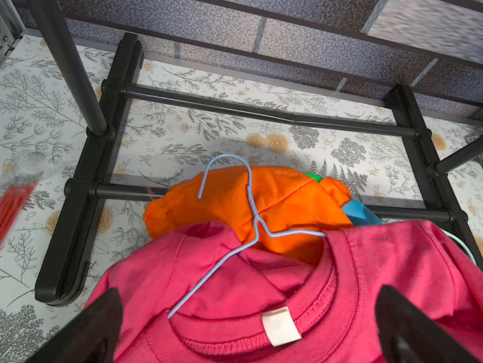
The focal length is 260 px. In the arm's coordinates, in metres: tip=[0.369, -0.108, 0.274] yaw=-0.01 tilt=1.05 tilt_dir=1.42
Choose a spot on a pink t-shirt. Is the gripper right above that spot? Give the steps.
Pink t-shirt: at (311, 301)
Where the gripper would land: (205, 315)
Offset right in the image ≈ 0.089 m
Offset up in the image ≈ 0.009 m
Image right, in the arm's axes = (cos(yaw), sin(yaw)) = (cos(-0.01), sin(-0.01)) = (1.000, -0.010)
Image up, in the arm's axes = (-sin(yaw), cos(yaw)) = (0.010, 1.000)
Move = offset right · image right + offset up · image up = 0.089 · (1.000, -0.010) + 0.009 · (0.010, 1.000) = (0.089, 0.008) m
Target = tip + move = (0.369, -0.108) + (0.089, 0.008) = (0.458, -0.100) m
Distance to move = √(0.089² + 0.008²) = 0.089 m
Lined up (within 0.02 m)? 0.089 ≥ 0.02, so no
